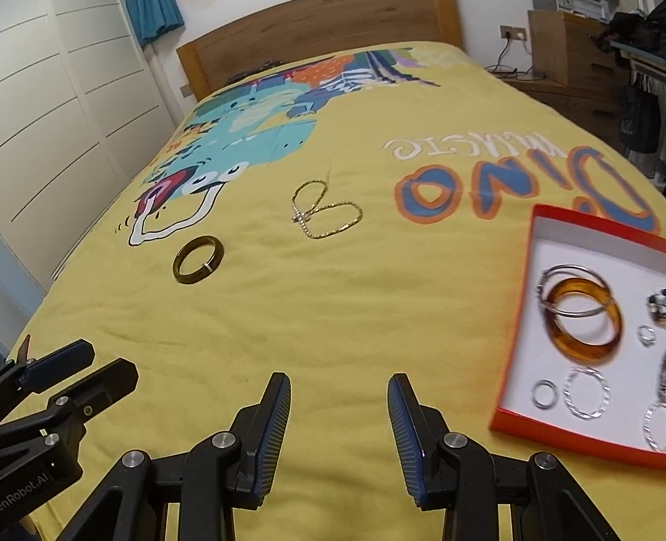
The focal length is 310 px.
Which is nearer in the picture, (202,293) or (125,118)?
(202,293)

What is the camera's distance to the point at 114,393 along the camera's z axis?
11.7 centimetres

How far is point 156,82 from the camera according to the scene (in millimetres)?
1528

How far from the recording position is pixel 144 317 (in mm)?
333

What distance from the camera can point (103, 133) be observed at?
1148 mm

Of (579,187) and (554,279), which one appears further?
(579,187)

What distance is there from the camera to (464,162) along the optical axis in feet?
1.22

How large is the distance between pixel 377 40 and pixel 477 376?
171.8cm

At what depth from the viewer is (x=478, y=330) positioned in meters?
0.21

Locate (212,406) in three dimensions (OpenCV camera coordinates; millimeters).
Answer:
(-99, 108, 221)

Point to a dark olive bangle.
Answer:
(199, 261)

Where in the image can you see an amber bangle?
[583, 324]

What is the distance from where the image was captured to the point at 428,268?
0.863ft

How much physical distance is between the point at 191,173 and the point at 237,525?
70.5 cm

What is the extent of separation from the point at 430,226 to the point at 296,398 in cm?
20.7

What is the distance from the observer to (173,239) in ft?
1.45

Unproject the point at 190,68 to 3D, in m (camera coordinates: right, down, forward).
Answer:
(-0.860, -1.254, 1.443)

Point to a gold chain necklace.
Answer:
(324, 211)

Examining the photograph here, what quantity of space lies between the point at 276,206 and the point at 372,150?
0.18 m
